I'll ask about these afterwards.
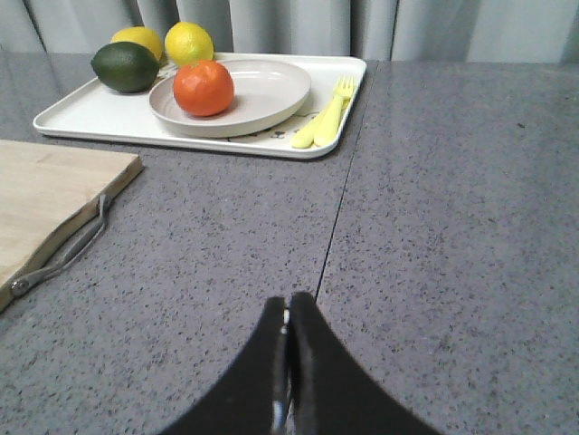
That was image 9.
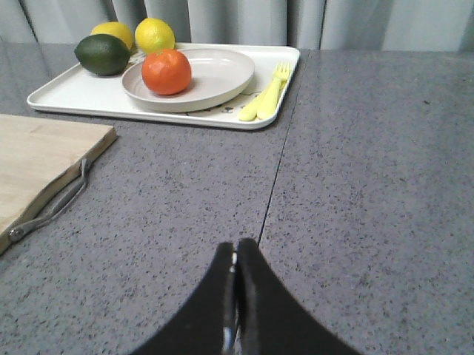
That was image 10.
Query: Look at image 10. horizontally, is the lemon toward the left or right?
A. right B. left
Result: B. left
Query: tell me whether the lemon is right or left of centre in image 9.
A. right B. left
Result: B. left
